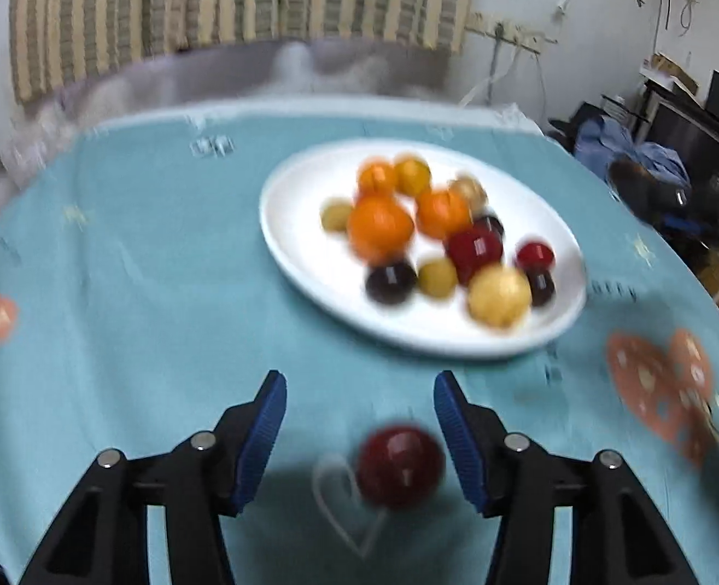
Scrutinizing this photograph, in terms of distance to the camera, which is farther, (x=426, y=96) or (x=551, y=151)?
(x=426, y=96)

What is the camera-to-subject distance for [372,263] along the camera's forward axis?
20.1cm

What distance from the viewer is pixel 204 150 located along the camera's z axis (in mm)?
344

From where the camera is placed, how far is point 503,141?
0.457 m

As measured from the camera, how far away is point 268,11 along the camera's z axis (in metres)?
0.610

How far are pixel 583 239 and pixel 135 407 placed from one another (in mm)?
406

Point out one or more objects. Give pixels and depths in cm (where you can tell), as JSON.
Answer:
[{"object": "dark red fruit", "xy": [399, 465], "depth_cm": 11.8}, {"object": "white plate", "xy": [303, 266]}]

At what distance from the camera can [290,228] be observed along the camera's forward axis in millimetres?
239

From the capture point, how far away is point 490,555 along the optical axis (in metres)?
0.114

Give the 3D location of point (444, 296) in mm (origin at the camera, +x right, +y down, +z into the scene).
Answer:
(52, 3, 204)

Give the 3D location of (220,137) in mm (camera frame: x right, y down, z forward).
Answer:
(-181, -201, 378)

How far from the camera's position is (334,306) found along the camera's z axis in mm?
166

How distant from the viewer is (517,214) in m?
0.292

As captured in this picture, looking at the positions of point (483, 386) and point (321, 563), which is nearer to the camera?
point (321, 563)

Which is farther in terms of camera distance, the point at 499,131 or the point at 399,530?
the point at 499,131

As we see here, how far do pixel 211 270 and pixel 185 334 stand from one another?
0.056 meters

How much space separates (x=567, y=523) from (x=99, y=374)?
0.274 m

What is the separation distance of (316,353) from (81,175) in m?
0.387
